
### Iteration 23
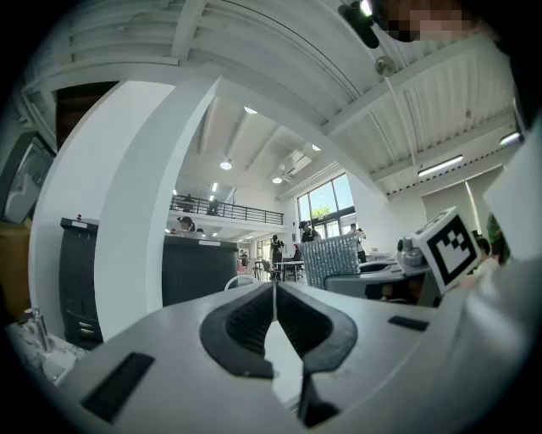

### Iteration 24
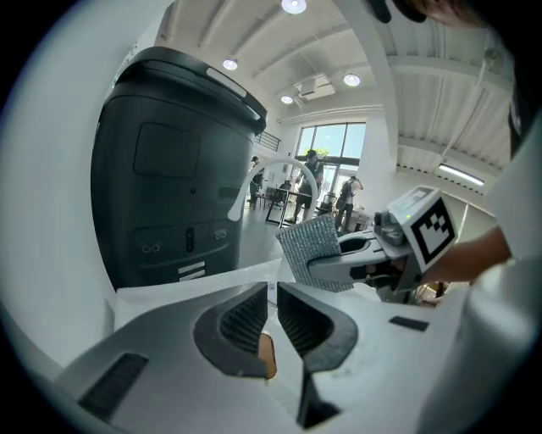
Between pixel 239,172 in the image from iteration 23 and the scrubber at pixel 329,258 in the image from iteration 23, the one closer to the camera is the scrubber at pixel 329,258 in the image from iteration 23.
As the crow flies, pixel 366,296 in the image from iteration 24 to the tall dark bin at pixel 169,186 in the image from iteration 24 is 0.7 meters.
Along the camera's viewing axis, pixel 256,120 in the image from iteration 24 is 0.4 meters out.
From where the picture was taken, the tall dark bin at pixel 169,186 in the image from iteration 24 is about 0.3 meters away.
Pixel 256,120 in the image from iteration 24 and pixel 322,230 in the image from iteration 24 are 0.4 meters apart.
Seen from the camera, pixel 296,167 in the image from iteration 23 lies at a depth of 6.2 meters.
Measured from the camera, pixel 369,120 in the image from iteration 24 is 3.4 meters away.
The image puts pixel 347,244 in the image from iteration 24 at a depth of 0.2 meters.
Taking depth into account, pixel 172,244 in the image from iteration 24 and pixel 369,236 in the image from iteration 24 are 0.5 meters apart.
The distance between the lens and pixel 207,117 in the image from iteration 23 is 3.6 meters.
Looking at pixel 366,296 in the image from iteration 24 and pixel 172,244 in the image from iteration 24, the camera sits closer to pixel 172,244 in the image from iteration 24.
